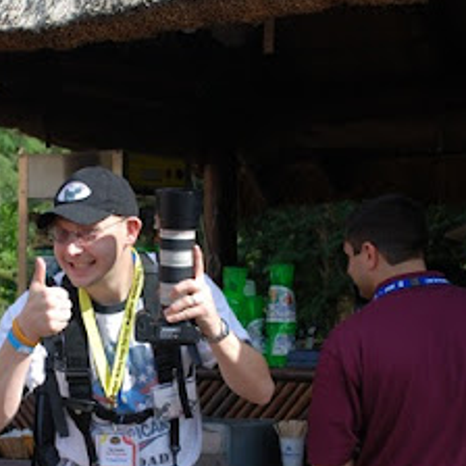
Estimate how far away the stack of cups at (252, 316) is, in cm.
566.4
